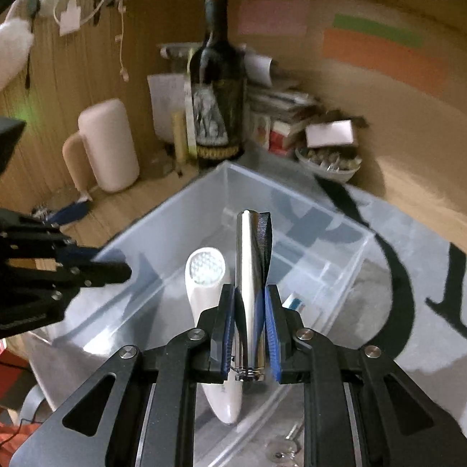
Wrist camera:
[INFO] estimated depth of the silver cylinder at pixel x=249, y=282: 118 millimetres.
[INFO] the silver cylinder at pixel x=249, y=282 width across: 15 millimetres.
